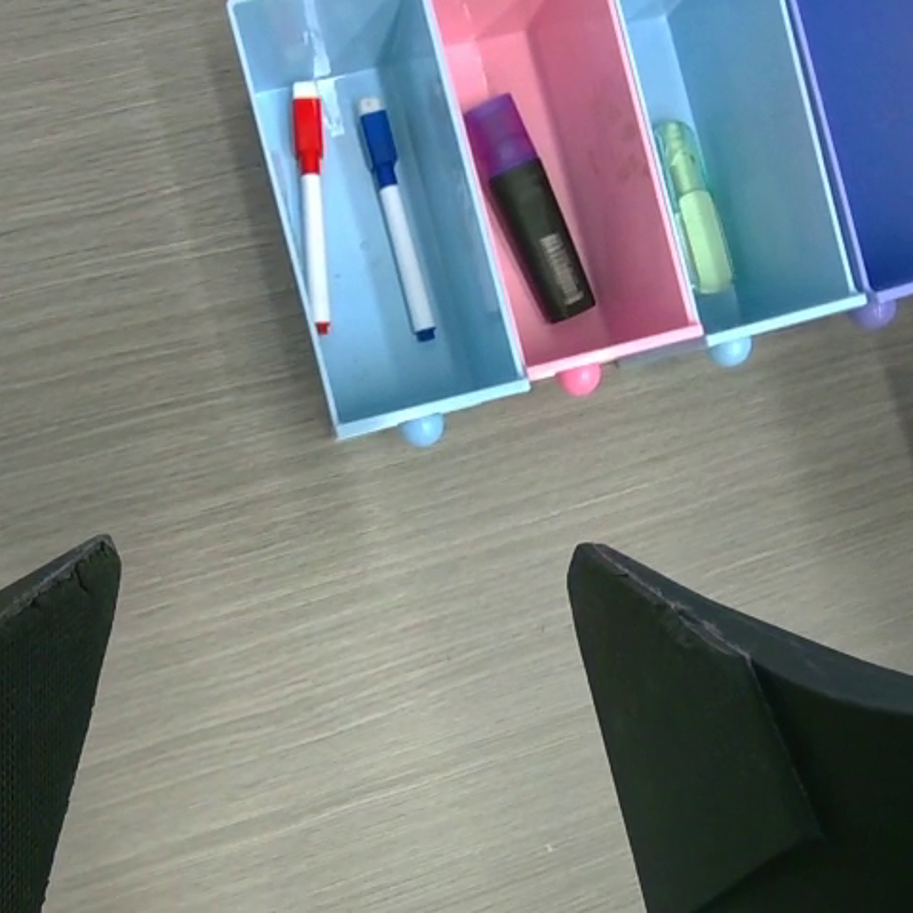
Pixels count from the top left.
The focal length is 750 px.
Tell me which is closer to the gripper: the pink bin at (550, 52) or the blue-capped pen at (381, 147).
blue-capped pen

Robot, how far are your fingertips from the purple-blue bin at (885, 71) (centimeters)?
37.0

